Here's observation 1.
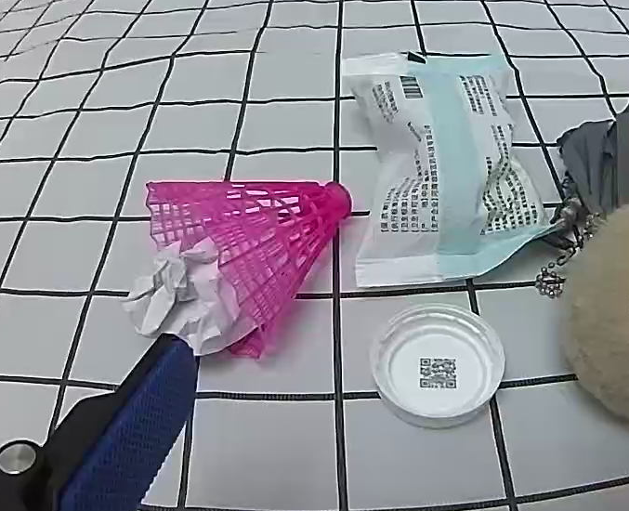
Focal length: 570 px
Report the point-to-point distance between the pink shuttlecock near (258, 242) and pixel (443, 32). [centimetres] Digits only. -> 20.7
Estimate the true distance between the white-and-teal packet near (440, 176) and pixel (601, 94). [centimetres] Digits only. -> 14.0
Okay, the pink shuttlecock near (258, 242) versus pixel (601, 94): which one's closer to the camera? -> pink shuttlecock near (258, 242)
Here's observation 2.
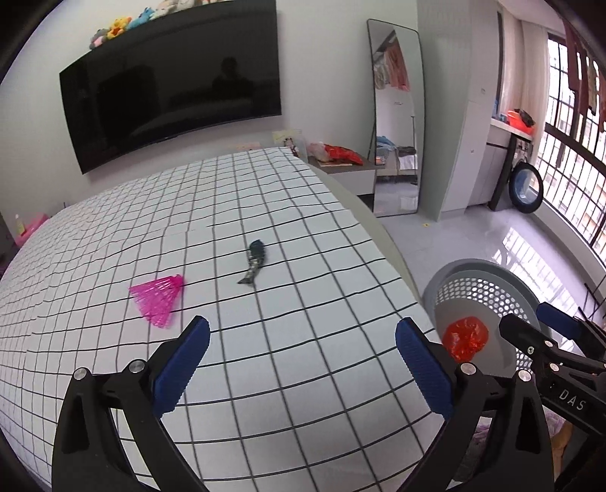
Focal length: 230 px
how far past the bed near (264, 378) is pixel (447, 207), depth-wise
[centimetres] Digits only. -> 134.0
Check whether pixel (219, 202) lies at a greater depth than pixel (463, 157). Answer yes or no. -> No.
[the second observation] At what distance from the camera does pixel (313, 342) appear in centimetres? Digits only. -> 21.5
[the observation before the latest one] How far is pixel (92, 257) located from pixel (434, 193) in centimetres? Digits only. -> 13.5
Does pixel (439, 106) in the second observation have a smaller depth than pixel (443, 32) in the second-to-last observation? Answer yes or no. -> No.
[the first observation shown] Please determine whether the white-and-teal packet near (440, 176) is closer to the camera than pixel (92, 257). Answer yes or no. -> Yes.
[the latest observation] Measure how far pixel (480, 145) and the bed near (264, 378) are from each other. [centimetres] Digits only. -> 188.5
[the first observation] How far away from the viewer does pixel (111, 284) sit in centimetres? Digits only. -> 20.7
